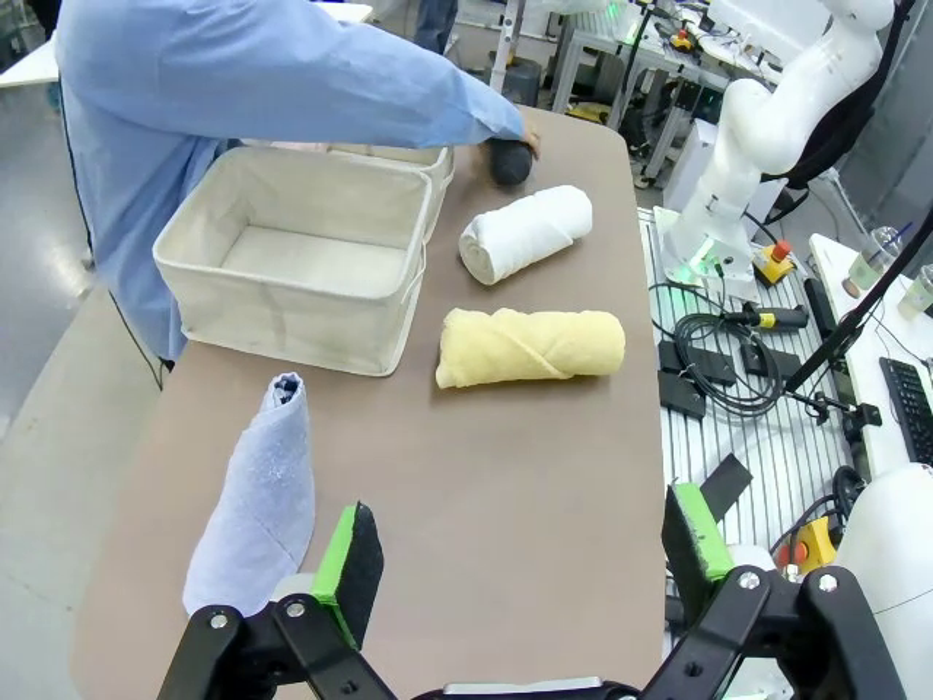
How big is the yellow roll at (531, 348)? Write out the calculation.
Real size ≈ 21.6 cm
Edge pixels: (440, 348), (624, 348)
Size in pixels = 624 - 440 = 184 px
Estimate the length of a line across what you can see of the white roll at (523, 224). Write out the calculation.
Real size ≈ 8.5 cm
Edge pixels: (512, 203), (540, 258)
Size in pixels = √((540 - 512)² + (258 - 203)²) = 62 px
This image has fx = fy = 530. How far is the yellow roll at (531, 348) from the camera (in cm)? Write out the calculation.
Distance from the camera = focal length · real size / size in pixels = 530 · 21.6 / 184 = 62.2 cm
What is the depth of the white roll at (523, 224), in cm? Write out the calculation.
Distance from the camera = focal length · real size / size in pixels = 530 · 8.5 / 62 = 72.7 cm
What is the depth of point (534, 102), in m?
2.368
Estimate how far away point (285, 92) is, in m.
0.475
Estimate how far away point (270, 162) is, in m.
0.624
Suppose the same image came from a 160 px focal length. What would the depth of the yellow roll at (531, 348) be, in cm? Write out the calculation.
Distance from the camera = focal length · real size / size in pixels = 160 · 21.6 / 184 = 18.8 cm
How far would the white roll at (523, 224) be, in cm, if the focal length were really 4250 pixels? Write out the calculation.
Distance from the camera = focal length · real size / size in pixels = 4250 · 8.5 / 62 = 582.7 cm
